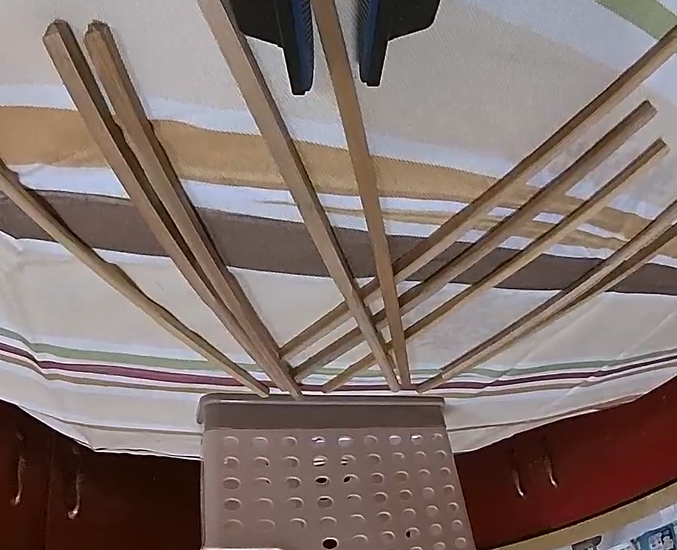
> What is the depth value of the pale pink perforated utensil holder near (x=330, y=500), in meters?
0.284
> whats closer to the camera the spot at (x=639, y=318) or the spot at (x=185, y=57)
spot at (x=185, y=57)
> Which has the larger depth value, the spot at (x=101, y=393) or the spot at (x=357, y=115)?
spot at (x=101, y=393)
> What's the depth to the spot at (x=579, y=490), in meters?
0.728
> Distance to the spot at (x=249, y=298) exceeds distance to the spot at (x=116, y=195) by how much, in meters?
0.061
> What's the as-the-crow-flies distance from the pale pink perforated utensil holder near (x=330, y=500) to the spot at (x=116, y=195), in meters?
0.229
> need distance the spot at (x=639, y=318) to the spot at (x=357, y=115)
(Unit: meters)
0.301
